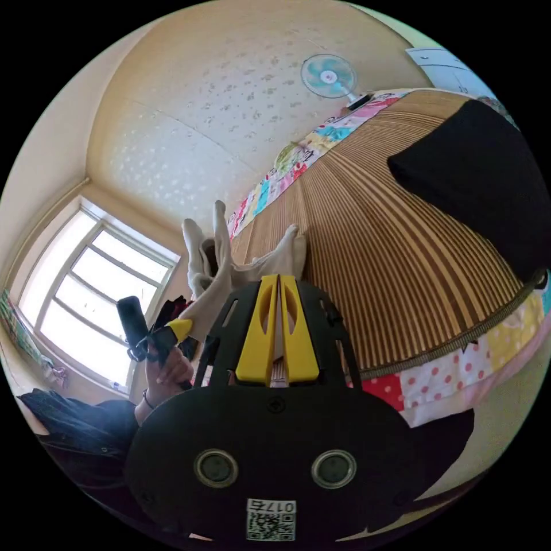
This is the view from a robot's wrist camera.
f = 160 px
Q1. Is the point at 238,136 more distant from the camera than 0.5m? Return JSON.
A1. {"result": true}

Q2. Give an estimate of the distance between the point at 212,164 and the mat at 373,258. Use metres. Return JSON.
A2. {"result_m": 1.66}

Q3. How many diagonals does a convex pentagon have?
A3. Five

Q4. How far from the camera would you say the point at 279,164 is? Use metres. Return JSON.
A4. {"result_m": 1.02}

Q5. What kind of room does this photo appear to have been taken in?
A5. It appears to be a bedroom, with a bed against a patterned wall.

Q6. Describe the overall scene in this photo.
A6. A gripper with yellow jaws is in front of a bed with a brown striped cover and colourful patterned fabric at its edges. A black cloth item lies on the bed, and a pale cloth is held up near the jaws. A bright window is on the left, and a fan with blue-green blades stands near the far wall.

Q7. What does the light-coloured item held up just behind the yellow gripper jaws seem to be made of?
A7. It seems to be made of soft fabric.

